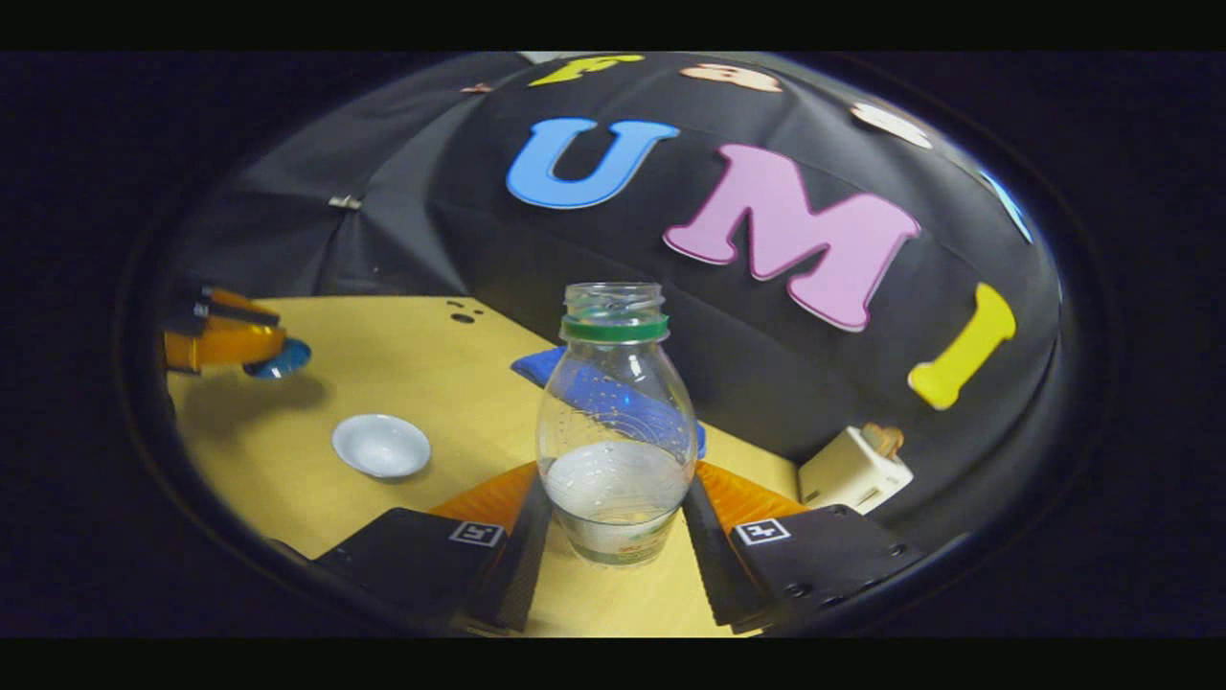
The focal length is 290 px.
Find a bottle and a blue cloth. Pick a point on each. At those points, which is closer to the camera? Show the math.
Bottle: at (619, 425), depth ≈ 9.7 cm
Blue cloth: at (533, 367), depth ≈ 45.9 cm
Depths: 9.7 < 45.9
Answer: bottle
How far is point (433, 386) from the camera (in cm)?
31.4
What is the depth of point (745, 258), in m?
0.382
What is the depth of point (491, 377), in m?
0.401
